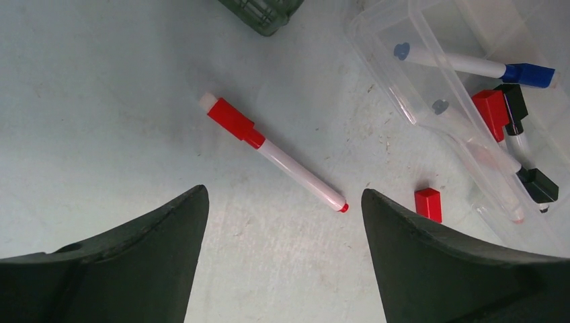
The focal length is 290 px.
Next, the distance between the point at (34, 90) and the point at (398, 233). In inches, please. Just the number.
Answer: 7.1
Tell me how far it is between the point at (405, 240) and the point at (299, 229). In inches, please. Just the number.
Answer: 4.1
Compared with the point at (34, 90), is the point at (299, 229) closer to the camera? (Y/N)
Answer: N
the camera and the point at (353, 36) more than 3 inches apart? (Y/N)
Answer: Y
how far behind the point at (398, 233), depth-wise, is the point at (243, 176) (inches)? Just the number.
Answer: 2.9
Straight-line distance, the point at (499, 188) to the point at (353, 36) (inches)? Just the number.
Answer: 5.9
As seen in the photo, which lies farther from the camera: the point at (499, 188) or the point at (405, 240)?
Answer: point at (499, 188)
